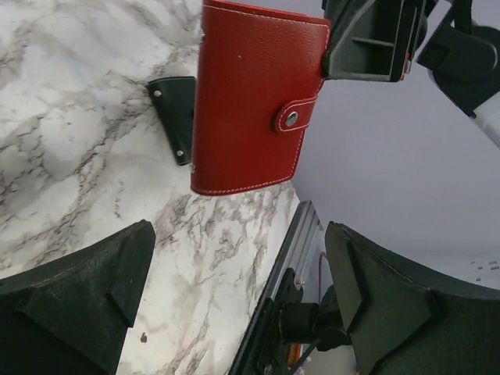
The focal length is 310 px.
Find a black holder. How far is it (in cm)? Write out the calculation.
Position in the image: (173, 93)
Endpoints: (171, 77), (171, 148)
Span in the image = 148 - 77 = 71 px
Actual span: about 8.6 cm
Distance = focal length * actual span / span in the image = 310 * 8.6 / 71 = 37.5 cm
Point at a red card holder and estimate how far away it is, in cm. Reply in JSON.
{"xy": [259, 83], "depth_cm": 15.7}
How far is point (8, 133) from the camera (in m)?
0.229
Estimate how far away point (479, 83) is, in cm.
26.4
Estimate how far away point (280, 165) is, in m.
0.199
